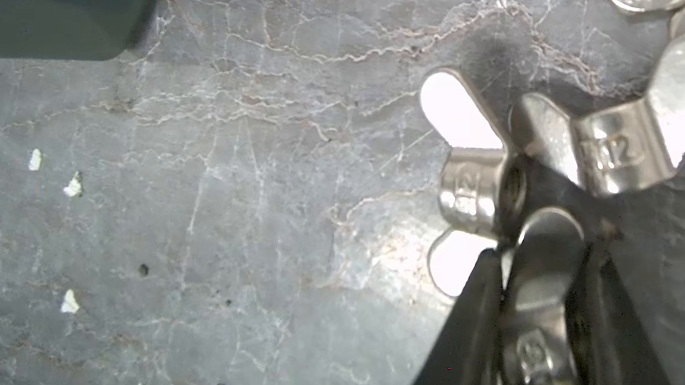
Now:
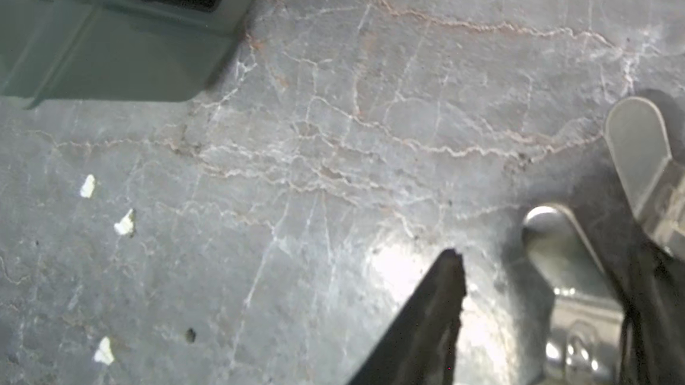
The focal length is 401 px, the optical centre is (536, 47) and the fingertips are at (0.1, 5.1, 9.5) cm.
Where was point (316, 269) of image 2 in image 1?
[247, 187]
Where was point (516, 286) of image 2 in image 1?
[418, 162]
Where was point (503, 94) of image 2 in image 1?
out of view
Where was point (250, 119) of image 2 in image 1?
[174, 67]
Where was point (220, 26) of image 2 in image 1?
out of view
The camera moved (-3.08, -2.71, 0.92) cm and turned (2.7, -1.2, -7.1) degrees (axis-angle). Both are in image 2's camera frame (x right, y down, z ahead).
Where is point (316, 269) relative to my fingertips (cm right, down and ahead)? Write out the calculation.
Match in image 1: (247, 187)
Lens distortion: small
Corrected for the turn = (247, 187) rotated by (-2.7, 1.2, 7.1) degrees = (239, 170)
Shift in y = 170 − 269 = -99 px
Pixels from centre = 170 − 47 = 123 px
Depth = (focal length × move down − pixels from centre × move ahead) / shift = (401 × (-2.71) − 123 × 0.92) / (-99) = (-1086.71 − 113.16) / (-99) = -1199.87 / (-99) = 12.1 cm
Right of the camera ≈ -6.7 cm
Down from the camera ≈ 6.3 cm
From the fingertips = (right, down, depth) − fingertips = (-6.7, 6.3, 12.1) − (0.1, 5.1, 9.5) = (-6.8, 1.2, 2.6) cm
Is that point where the fingertips would close? no
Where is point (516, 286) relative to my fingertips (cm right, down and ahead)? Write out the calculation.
Match in image 1: (418, 162)
Lens distortion: small
Corrected for the turn = (418, 162) rotated by (-2.7, 1.2, 7.1) degrees = (411, 167)
Shift in y = 167 − 286 = -119 px
Pixels from centre = 167 − 47 = 120 px
Depth = (focal length × move down − pixels from centre × move ahead) / shift = (401 × (-2.71) − 120 × 0.92) / (-119) = (-1086.71 − 110.4) / (-119) = -1197.11 / (-119) = 10.1 cm
Right of the camera ≈ -0.5 cm
Down from the camera ≈ 5.6 cm
From the fingertips = (right, down, depth) − fingertips = (-0.5, 5.6, 10.1) − (0.1, 5.1, 9.5) = (-0.6, 0.5, 0.6) cm
Is that point where the fingertips would close? yes
